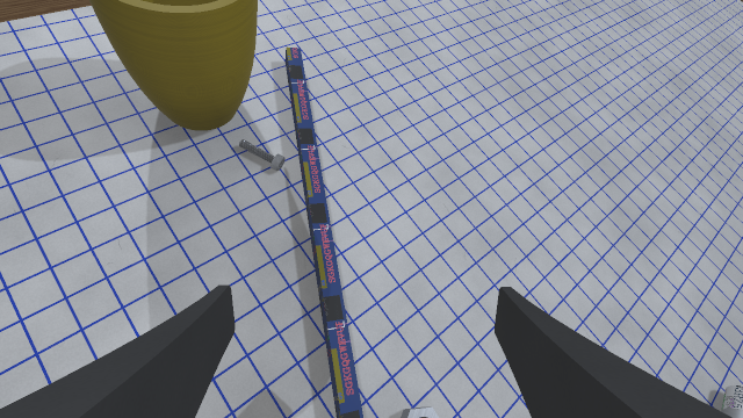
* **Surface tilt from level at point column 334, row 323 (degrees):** 0
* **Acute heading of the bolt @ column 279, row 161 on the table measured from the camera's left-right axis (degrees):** 25
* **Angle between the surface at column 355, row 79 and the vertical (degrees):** 90
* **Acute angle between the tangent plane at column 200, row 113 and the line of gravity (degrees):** 14
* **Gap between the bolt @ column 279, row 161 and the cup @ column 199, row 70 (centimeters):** 1.5
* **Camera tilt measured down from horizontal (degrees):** 59
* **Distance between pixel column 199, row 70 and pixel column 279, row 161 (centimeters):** 6.4
